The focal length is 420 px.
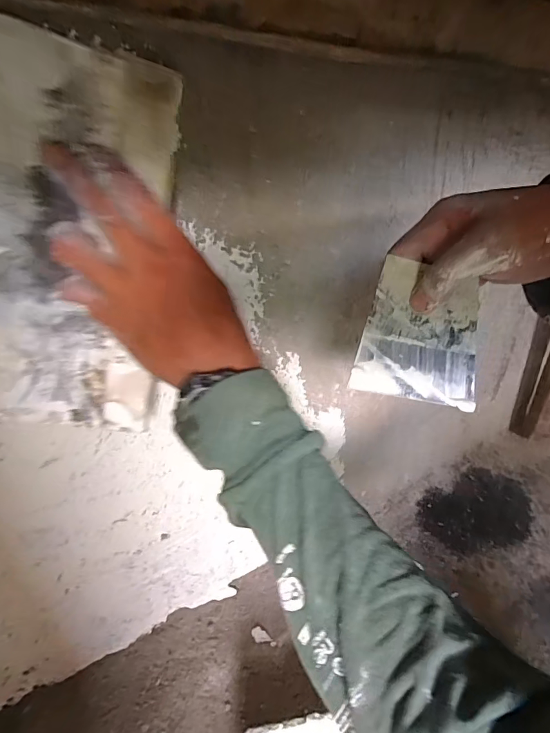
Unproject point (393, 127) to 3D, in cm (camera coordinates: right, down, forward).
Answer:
(12.2, -23.5, 42.5)

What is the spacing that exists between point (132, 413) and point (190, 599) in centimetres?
33.0

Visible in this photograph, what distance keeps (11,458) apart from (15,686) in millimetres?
274

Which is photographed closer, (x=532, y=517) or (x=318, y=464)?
(x=318, y=464)

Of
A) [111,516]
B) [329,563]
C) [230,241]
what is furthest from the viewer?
[111,516]

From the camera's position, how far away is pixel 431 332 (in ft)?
0.996

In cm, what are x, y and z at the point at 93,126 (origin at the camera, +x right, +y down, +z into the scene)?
(-11.2, -15.1, 29.9)

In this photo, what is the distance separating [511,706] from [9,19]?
43.5 centimetres

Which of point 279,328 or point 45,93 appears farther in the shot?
point 279,328

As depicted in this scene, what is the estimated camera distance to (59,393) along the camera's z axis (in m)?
0.330

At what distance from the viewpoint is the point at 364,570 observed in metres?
0.212

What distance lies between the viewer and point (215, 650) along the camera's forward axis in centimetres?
49.7

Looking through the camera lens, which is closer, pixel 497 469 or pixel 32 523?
pixel 32 523

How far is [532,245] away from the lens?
245 mm

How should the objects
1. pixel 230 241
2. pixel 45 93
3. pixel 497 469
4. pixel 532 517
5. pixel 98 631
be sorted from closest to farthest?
pixel 45 93, pixel 230 241, pixel 98 631, pixel 532 517, pixel 497 469

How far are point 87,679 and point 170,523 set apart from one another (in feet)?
0.669

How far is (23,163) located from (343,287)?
0.294m

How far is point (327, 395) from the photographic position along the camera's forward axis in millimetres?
519

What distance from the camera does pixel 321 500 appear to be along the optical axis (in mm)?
242

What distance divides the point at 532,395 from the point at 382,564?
0.694m

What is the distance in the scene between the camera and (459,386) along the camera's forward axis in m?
0.305

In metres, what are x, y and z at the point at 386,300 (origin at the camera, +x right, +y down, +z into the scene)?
(0.083, -0.046, 0.300)

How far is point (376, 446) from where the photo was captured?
629mm
